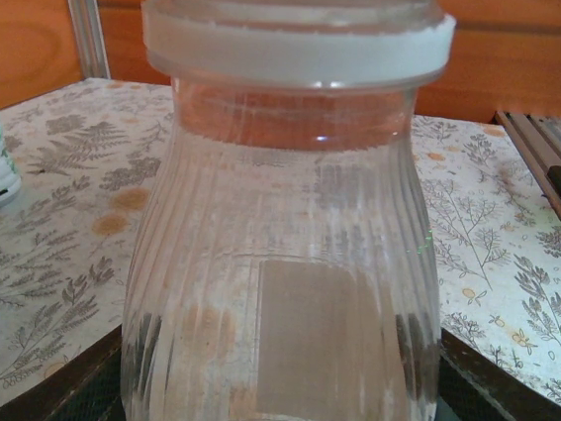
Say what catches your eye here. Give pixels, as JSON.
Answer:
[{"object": "clear ribbed bottle", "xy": [280, 291]}, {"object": "white cap", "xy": [295, 47]}]

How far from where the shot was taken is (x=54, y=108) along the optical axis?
1.824 ft

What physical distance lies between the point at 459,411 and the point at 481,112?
0.648m

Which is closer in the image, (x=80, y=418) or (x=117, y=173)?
(x=80, y=418)

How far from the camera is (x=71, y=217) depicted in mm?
328

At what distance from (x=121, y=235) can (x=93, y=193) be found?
0.079 m

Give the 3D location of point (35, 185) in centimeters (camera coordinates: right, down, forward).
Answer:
(-24.1, -2.4, 37.0)

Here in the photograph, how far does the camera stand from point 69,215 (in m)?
0.331

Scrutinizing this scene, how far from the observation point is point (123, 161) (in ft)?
1.380

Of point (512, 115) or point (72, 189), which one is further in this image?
point (512, 115)

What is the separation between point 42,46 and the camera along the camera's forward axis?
0.641 metres

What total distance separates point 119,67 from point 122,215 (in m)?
0.525

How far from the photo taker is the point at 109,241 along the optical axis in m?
0.305

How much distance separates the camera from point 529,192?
400mm

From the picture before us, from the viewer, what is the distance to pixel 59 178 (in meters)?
0.383

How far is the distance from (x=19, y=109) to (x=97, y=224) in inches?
14.06

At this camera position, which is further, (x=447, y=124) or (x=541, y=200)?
(x=447, y=124)

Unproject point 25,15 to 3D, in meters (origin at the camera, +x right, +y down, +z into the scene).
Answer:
(-0.413, -0.315, 0.599)
